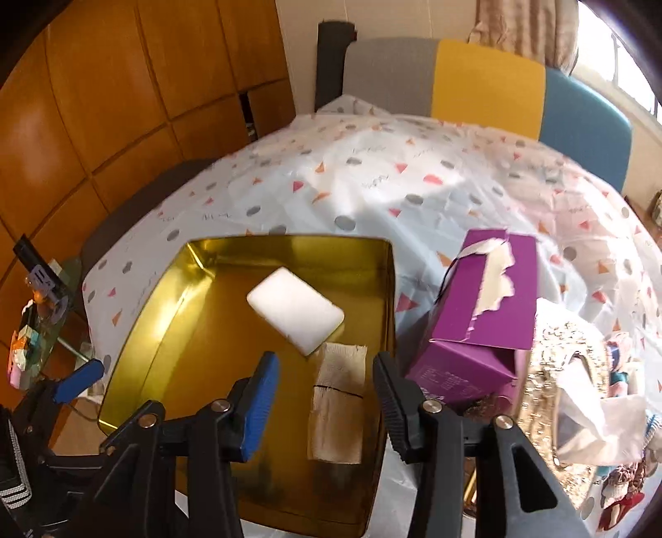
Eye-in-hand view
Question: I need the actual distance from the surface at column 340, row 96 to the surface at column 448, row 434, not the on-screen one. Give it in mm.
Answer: 1110 mm.

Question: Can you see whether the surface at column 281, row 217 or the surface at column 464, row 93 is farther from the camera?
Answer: The surface at column 464, row 93.

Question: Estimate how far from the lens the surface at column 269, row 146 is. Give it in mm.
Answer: 674 mm.

